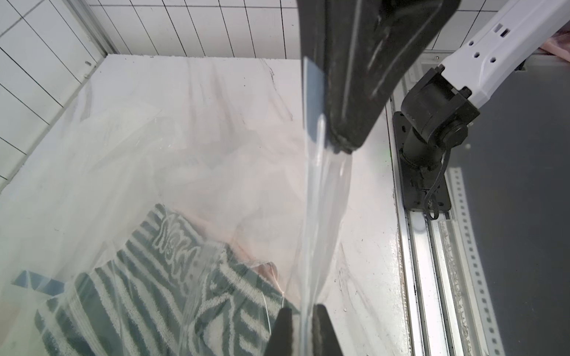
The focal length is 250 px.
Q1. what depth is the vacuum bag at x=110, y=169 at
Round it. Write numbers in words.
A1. Forty-six centimetres

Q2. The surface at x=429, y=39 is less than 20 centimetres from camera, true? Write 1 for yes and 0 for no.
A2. 1

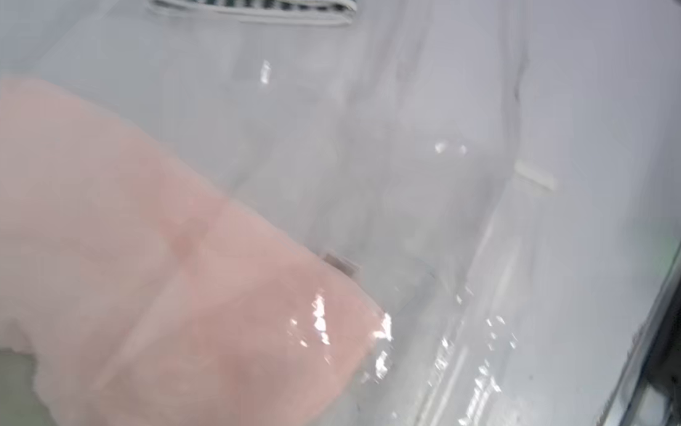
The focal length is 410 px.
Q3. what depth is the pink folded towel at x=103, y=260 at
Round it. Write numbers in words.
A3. Twenty-seven centimetres

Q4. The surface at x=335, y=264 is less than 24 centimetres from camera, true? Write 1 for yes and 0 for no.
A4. 0

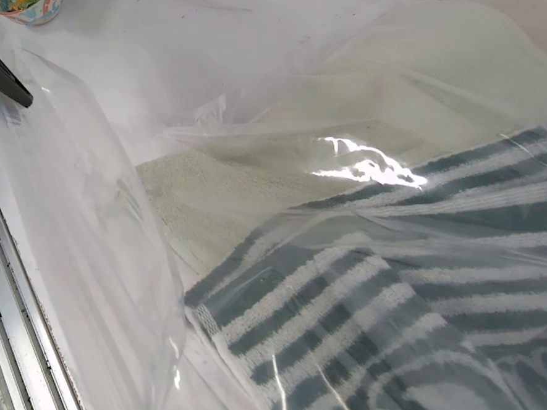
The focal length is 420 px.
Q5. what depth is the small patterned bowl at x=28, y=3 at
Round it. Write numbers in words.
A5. Forty-five centimetres

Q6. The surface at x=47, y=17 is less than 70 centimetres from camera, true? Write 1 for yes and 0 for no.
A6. 1

